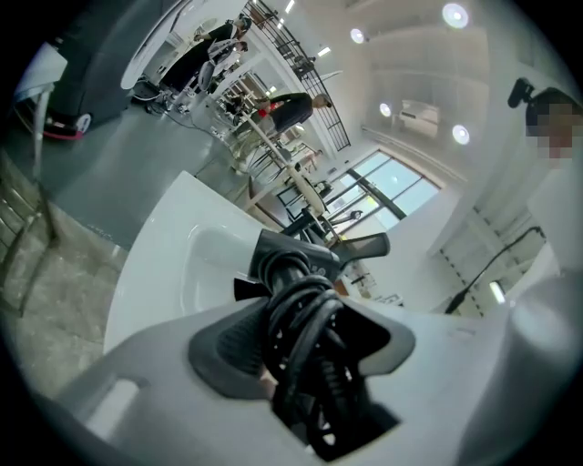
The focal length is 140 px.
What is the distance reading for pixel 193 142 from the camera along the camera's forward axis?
1.246 meters

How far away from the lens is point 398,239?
333.9 centimetres

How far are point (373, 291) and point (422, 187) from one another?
12.977 ft

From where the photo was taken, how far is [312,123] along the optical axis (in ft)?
15.501

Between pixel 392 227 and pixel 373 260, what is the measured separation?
1122 mm

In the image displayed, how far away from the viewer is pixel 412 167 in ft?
13.271

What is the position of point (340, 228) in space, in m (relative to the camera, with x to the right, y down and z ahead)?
(1.538, -0.092, 4.862)

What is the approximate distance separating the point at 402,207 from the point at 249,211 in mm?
5012

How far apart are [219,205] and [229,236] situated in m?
0.095

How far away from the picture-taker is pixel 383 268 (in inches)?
130.03

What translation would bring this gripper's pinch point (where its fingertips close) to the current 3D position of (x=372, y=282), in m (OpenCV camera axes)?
(1.983, 1.323, 3.199)

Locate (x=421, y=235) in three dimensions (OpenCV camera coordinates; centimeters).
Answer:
(338.5, 10.6, 303.0)

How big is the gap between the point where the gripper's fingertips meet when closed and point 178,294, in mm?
202

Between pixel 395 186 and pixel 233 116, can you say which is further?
pixel 395 186

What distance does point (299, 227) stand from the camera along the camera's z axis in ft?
1.478

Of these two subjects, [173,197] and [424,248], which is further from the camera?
[424,248]

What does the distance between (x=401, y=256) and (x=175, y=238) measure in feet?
13.957

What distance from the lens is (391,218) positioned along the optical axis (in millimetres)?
4047

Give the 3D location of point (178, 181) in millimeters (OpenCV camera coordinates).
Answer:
(-287, -120, 258)

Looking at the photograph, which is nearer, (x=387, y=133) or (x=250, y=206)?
(x=250, y=206)

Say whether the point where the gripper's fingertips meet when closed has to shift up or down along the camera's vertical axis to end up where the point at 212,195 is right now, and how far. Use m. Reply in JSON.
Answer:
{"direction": "up", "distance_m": 0.156}

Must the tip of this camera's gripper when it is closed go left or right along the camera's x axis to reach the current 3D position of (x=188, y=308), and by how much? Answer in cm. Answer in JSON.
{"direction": "left", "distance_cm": 18.6}

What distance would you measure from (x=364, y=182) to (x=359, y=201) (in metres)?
0.919

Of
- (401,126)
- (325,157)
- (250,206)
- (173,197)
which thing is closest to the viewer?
(173,197)

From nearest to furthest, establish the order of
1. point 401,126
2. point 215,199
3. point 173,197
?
point 173,197 → point 215,199 → point 401,126

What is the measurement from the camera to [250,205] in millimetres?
695

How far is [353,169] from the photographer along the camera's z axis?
562.7 centimetres
